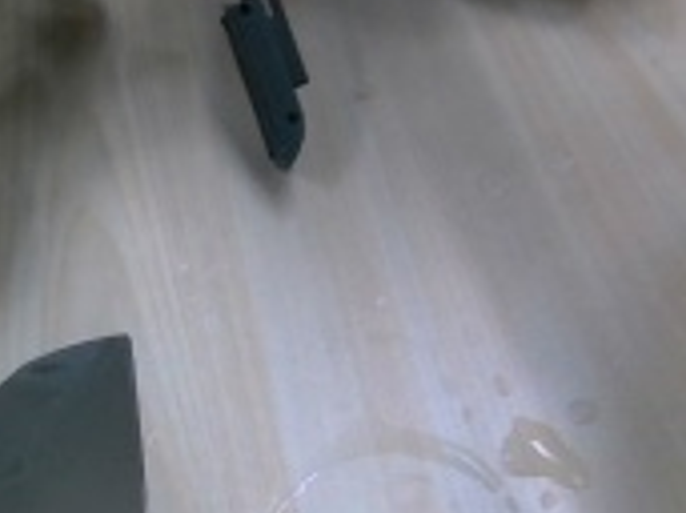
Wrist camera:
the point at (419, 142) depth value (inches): 9.2
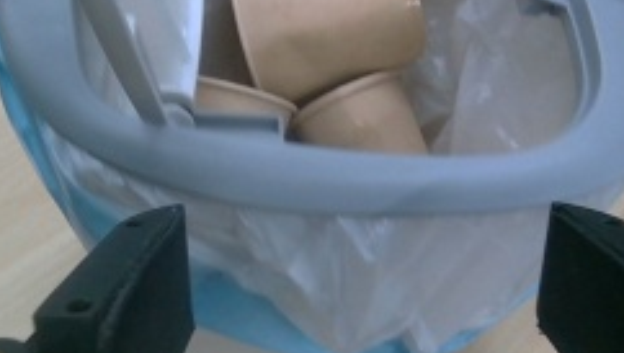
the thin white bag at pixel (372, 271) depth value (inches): 5.9
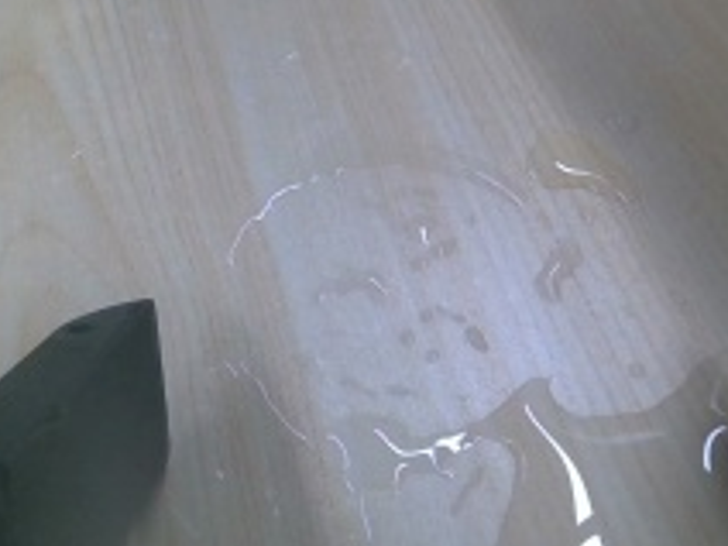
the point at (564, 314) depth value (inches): 4.4
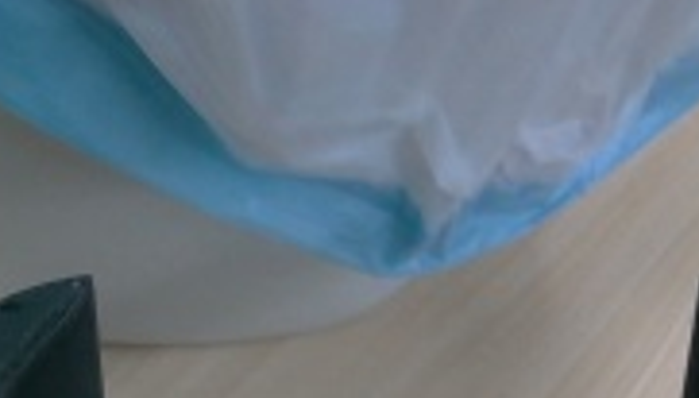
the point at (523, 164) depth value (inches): 6.9
